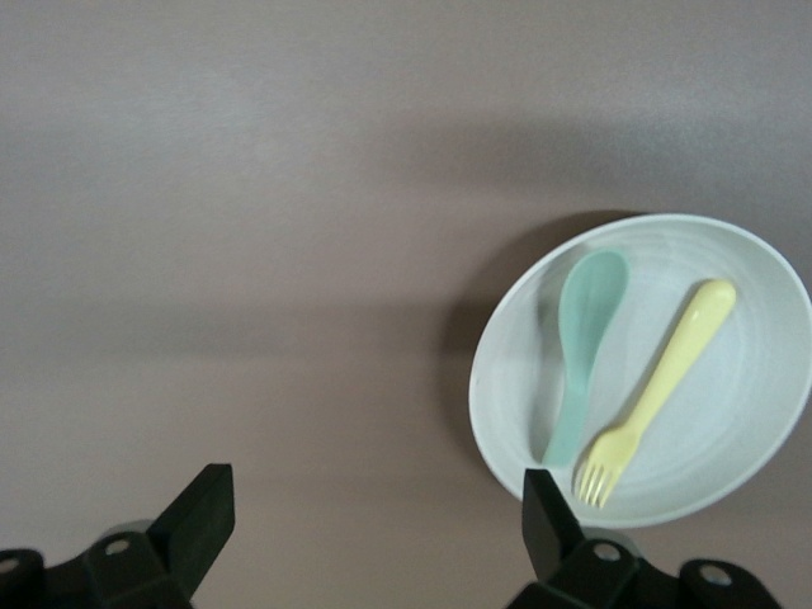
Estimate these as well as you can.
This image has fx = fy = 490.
Q: What lateral offset separates the spoon from the gripper's fingertips? (in inches)
A: Right: 4.5 inches
Q: How far must the end effector travel sideways and vertically to aim directly at the fork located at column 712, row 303? (in inches)
A: Right: 7.3 inches; up: 2.2 inches
Q: Identify whether the plate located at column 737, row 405 is left or right of the gripper in the image.
A: Right
Q: How far past the fingertips, in the pointing direction, is the plate? (in inches)
A: 5.8 inches
